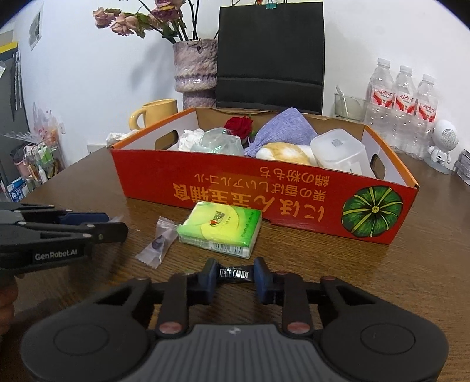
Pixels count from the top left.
Sharing only one half of the picture, right or left, which half would mostly leave out the red cardboard box at (317, 199)?
Answer: Left.
Gust hitting the red cardboard box at (317, 199) on its centre-facing side: would it move left or right in the photo?
Answer: Right.
